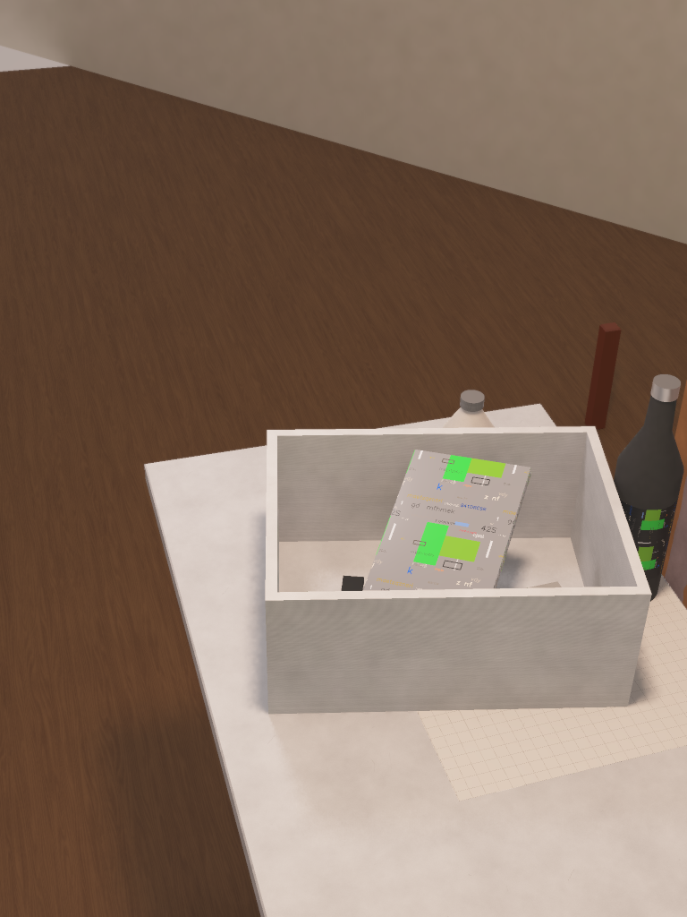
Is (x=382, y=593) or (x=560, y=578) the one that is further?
(x=560, y=578)

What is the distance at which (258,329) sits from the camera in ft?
12.696

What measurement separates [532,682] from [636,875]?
233 mm

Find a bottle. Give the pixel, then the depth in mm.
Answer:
[652, 479], 1467 mm

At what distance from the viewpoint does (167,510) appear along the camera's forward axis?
1712 mm

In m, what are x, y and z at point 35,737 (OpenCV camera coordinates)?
(-0.617, 0.558, 2.600)

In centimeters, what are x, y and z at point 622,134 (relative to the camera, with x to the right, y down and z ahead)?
(92.0, -106.7, 428.8)

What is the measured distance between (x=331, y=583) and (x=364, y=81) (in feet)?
11.542

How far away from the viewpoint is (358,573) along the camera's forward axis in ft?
5.296

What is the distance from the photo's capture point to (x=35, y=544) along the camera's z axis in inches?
120.85

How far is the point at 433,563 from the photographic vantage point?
1.455 m

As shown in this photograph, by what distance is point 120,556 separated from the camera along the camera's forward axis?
3.041 metres

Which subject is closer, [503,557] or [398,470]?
[503,557]

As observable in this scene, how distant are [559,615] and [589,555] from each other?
226 mm

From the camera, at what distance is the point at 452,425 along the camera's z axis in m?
1.638

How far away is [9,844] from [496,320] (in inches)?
86.26

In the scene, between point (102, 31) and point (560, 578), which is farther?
point (102, 31)

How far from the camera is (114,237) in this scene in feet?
14.181
